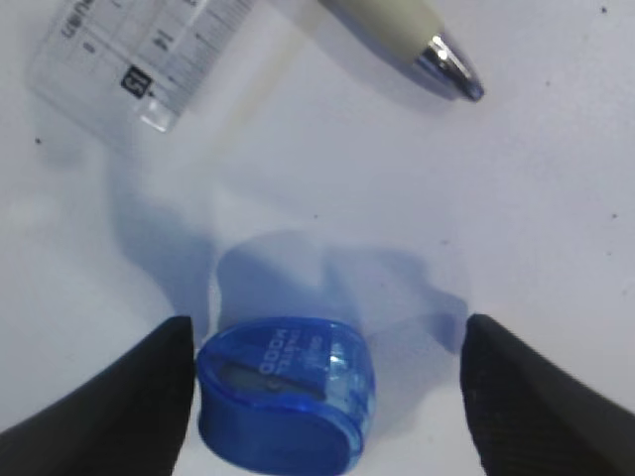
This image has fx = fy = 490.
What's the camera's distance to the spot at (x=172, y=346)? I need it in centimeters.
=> 10.3 cm
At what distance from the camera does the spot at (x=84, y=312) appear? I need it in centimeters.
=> 12.7 cm
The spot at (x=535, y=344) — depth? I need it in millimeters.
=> 125 mm
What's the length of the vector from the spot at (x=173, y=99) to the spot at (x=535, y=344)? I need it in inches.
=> 4.2 in
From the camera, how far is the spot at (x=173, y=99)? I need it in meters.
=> 0.108 m
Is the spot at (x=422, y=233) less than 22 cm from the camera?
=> Yes
